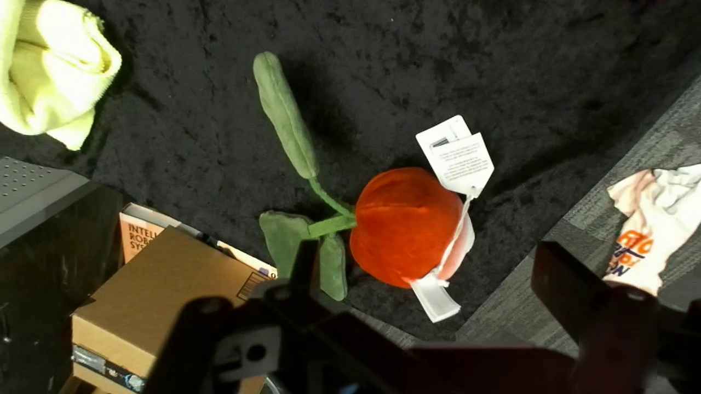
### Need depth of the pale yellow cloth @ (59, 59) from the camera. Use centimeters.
roughly 29 centimeters

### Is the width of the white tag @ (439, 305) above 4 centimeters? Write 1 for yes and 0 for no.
0

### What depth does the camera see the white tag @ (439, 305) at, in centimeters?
roughly 24 centimeters

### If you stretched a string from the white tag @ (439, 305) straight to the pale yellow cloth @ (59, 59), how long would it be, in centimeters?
roughly 32 centimeters

